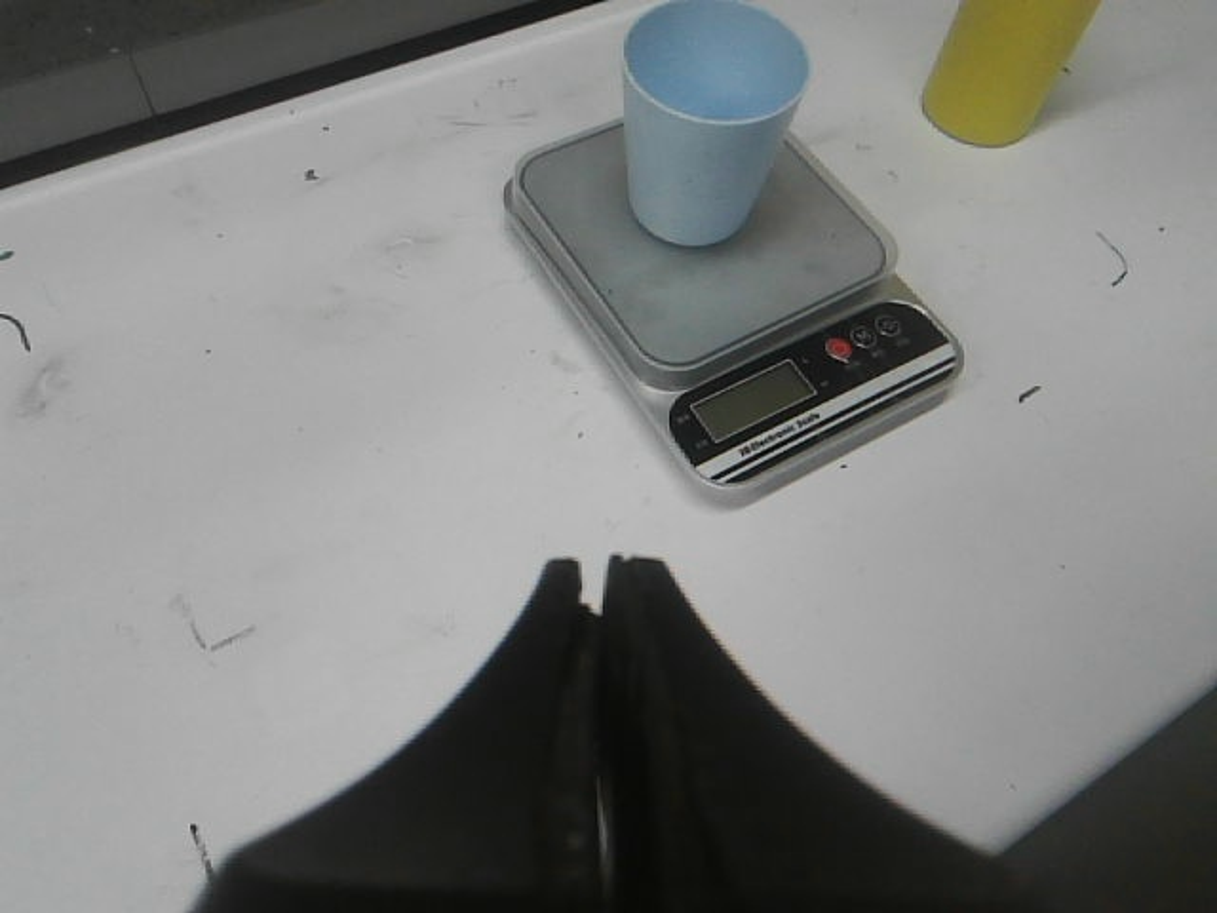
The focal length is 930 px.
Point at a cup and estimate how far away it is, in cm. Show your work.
Location: (715, 71)
Edges: (624, 122), (788, 122)
Apparent span = 788 - 624 = 164 px
Actual span ≈ 6.6 cm
Depth = focal length × actual span / apparent span = 930 × 6.6 / 164 = 37.4 cm
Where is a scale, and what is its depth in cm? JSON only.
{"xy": [774, 347], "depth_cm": 42.0}
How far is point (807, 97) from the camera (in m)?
0.547
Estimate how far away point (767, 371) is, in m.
0.413
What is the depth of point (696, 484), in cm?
40.5
